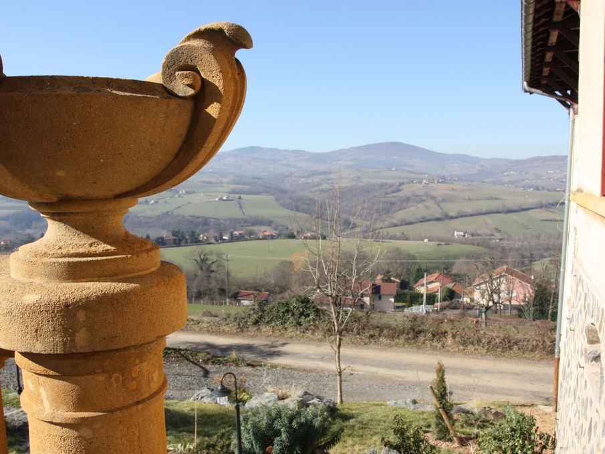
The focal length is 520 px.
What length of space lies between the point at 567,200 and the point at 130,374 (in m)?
7.71

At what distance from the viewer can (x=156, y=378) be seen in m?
1.80

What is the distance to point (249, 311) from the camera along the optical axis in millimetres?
19765

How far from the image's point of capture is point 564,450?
4924mm

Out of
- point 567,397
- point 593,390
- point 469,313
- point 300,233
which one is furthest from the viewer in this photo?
point 469,313

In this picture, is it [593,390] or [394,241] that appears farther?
[394,241]

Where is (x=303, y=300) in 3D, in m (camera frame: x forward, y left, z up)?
(19.00, -0.02, -2.70)

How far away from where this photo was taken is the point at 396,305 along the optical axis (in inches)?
1033

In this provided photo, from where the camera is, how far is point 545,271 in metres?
24.1

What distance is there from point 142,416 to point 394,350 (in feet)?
52.7

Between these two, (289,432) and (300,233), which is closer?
(289,432)

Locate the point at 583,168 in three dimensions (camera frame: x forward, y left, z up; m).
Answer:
(4.87, -2.63, 0.54)

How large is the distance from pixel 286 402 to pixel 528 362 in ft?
29.6

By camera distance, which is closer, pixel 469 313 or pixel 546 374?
pixel 546 374

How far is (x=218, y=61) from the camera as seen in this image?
60.9 inches

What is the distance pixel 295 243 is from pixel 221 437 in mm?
33478

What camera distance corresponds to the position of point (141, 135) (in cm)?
151

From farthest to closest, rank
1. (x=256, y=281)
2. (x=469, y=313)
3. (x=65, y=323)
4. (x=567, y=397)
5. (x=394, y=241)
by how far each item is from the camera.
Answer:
(x=394, y=241), (x=256, y=281), (x=469, y=313), (x=567, y=397), (x=65, y=323)

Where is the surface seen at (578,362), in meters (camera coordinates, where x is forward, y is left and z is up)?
(4.22, -2.24, -1.10)

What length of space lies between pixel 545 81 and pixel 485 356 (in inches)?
436

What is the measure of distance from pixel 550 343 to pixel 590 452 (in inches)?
573

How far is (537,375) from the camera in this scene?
14478mm

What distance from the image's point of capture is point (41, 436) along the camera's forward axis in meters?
1.67
